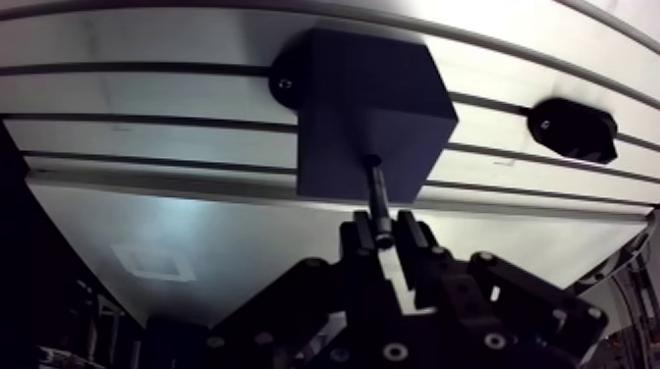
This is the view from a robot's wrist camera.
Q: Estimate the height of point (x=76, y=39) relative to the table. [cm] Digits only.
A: 0.0
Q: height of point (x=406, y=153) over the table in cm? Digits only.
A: 6.8
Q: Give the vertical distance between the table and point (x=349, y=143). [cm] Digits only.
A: 6.9
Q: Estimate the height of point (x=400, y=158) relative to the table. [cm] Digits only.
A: 6.8
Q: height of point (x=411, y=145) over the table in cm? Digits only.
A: 6.8
